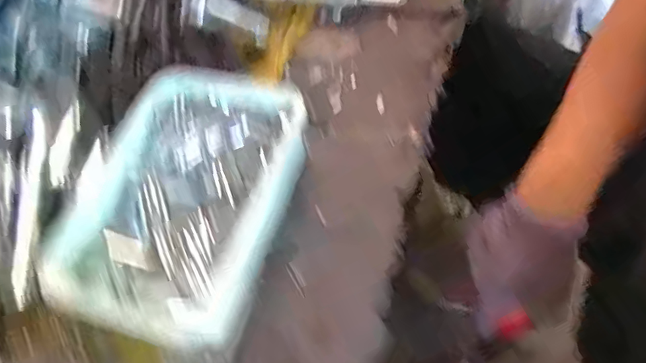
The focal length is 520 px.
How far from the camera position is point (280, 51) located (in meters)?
0.427

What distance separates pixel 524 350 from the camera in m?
0.474

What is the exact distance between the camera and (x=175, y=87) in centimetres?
37.0

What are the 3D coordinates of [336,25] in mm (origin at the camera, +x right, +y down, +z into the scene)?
(11, -133, 442)

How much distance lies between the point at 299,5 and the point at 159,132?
169mm

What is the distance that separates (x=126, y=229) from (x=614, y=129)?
1.127 ft

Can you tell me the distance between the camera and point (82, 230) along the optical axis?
341 millimetres

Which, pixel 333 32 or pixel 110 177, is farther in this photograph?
pixel 333 32

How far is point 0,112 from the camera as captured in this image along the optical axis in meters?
0.399

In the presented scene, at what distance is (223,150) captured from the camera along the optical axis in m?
0.363

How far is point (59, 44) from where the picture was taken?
43.6cm

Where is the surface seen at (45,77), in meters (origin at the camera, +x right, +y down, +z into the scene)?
(-0.229, -0.086, 0.427)

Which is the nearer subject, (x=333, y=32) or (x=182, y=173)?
(x=182, y=173)

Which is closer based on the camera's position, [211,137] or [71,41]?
[211,137]

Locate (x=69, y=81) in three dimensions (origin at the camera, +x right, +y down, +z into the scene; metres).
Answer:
(-0.213, -0.084, 0.435)

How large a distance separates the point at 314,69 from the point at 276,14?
0.064 metres

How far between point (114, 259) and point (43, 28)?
230 mm

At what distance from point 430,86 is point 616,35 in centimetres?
13.5

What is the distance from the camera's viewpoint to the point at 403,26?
16.95 inches

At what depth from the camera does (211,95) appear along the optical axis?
1.210 feet

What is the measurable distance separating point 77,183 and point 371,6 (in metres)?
0.269
